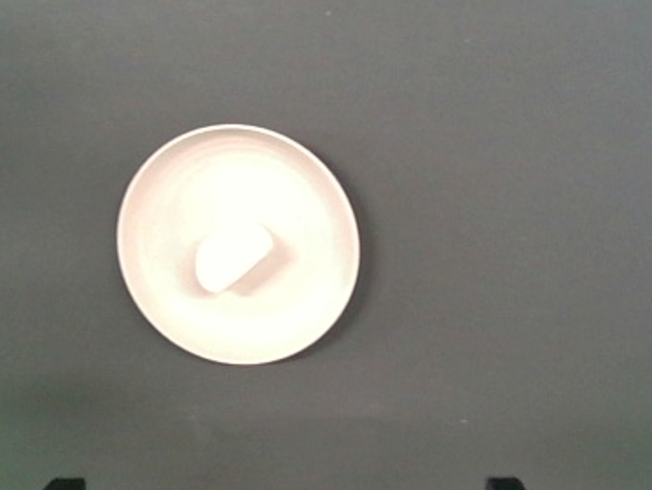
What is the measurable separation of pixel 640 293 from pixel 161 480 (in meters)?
0.453

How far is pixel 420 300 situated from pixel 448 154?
0.122m

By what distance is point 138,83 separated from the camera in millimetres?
549

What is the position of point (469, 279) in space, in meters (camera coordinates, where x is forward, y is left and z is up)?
(0.560, -0.118, -0.028)

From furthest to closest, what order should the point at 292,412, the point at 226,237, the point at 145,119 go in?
1. the point at 292,412
2. the point at 145,119
3. the point at 226,237

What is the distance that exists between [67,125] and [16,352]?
21.3cm

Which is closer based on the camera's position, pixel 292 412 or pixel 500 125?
pixel 500 125

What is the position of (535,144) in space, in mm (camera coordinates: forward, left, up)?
(534, -165, 79)

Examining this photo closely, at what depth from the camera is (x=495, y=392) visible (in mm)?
578

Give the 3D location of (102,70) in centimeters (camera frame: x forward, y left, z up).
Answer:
(54.9, 18.1, 14.1)

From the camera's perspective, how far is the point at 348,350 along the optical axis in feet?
1.905

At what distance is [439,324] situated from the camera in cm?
57.0

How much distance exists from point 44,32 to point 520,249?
423 mm

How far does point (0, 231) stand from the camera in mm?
584

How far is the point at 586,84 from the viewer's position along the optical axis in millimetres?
522

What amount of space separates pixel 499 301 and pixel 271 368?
0.202m

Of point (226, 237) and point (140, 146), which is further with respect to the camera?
point (140, 146)

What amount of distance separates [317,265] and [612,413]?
284mm

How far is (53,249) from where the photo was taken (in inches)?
22.99

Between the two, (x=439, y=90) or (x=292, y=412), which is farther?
(x=292, y=412)

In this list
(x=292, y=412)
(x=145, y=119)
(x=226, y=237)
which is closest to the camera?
(x=226, y=237)

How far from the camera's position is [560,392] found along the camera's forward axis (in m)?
0.573

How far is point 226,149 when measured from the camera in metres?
0.538
